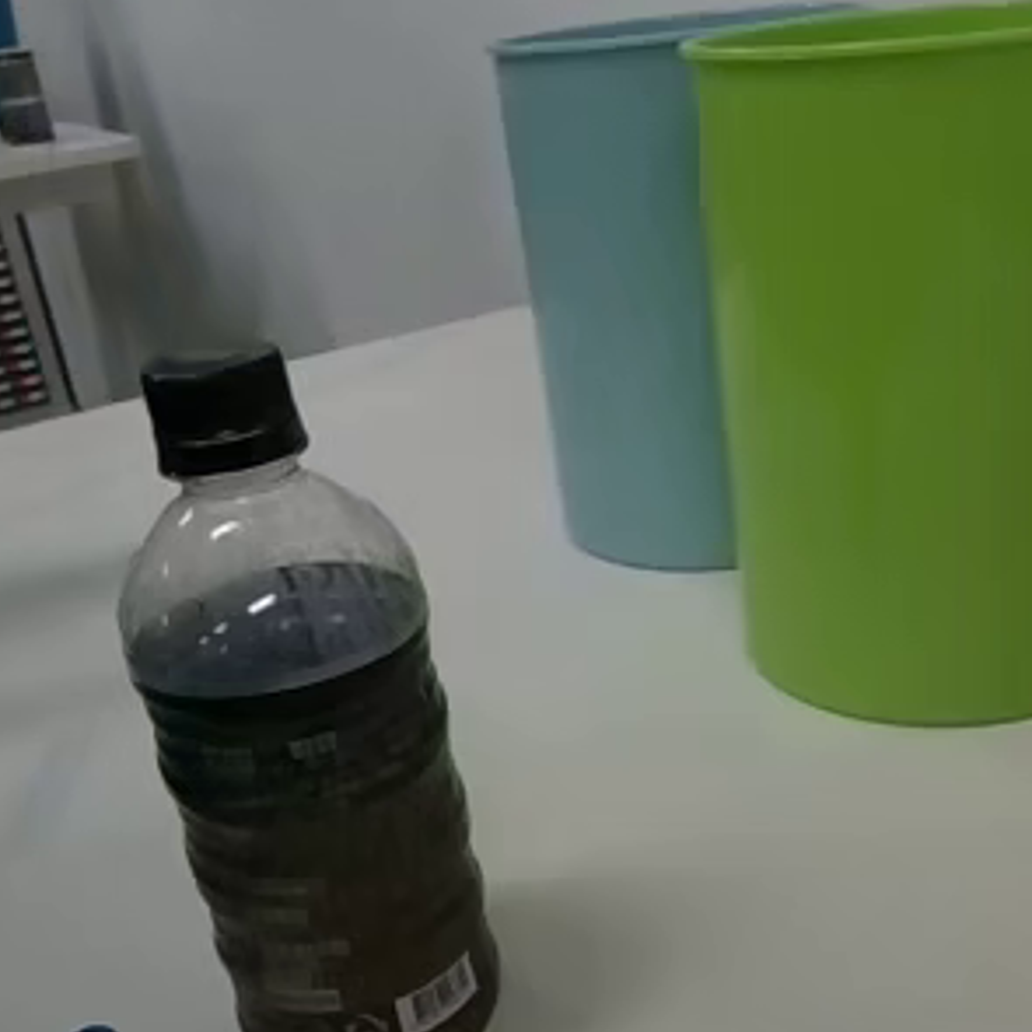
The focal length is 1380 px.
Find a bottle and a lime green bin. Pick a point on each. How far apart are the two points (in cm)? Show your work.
Bottle: pixel (292, 690), depth: about 29.0 cm
Lime green bin: pixel (939, 309), depth: about 41.3 cm
Difference across the image: about 19.9 cm
Depth difference = 41.3 - 29.0 = 12.3 cm
Distance = sqrt(difference across the image^2 + depth difference^2) = sqrt(19.9^2 + 12.3^2) = 23.4 cm
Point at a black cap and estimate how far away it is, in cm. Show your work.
Pixel: (232, 411)
Opposite edges: (157, 423), (293, 393)
Apparent size = sqrt((293 - 157)^2 + (423 - 393)^2) = 139 px
Real size: about 2.8 cm
Distance from the camera = focal length * real size / apparent size = 1380 * 2.8 / 139 = 27.8 cm
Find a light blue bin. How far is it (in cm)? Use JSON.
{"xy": [599, 145], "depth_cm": 53.8}
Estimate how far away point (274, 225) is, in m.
1.599
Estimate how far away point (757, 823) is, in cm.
44.0
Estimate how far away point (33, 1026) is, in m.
0.384
